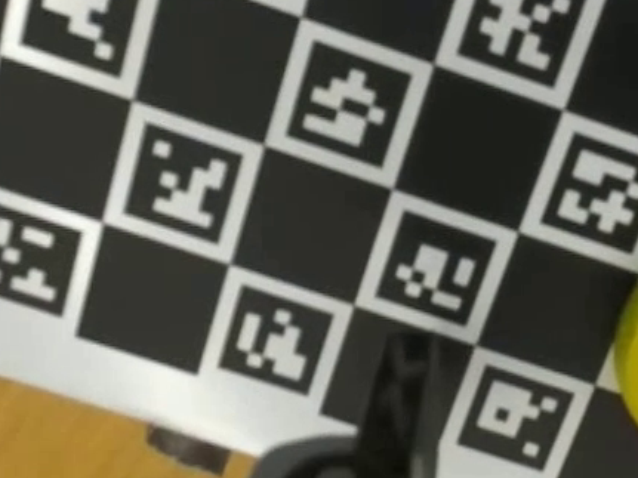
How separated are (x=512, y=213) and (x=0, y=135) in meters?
0.08

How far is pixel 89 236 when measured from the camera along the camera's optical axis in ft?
0.57

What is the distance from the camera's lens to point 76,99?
0.17 meters

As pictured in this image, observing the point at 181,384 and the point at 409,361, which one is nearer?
the point at 409,361

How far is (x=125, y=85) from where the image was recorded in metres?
0.17

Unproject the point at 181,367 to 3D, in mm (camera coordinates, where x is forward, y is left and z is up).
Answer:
(179, 21, -20)

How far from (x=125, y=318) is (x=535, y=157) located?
0.07 m

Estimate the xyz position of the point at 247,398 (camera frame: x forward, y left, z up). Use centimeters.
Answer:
(17.9, 1.1, -2.5)

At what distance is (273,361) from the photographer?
0.18 m

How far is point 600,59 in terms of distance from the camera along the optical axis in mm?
150

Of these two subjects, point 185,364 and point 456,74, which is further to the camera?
point 185,364

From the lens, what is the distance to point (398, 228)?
0.540ft

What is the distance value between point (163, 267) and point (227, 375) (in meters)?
0.02

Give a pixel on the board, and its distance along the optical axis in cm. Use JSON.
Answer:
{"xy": [64, 128], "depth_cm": 17.0}

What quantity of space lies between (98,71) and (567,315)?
7.8 centimetres

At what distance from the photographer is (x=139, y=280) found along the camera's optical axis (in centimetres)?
17.6

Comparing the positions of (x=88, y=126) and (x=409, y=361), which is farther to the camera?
(x=88, y=126)

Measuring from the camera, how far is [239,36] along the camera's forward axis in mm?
160
